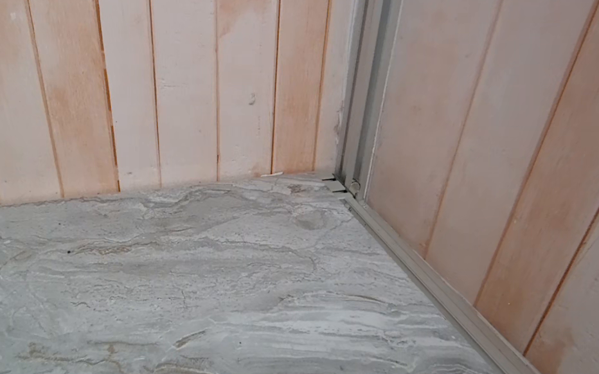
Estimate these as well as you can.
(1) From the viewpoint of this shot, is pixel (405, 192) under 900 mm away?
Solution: Yes
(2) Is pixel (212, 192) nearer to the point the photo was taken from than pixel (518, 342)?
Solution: No
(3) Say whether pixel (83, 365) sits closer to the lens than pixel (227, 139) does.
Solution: Yes
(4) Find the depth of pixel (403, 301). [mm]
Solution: 332
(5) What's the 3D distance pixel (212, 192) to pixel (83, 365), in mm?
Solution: 240
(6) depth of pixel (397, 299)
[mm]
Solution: 333
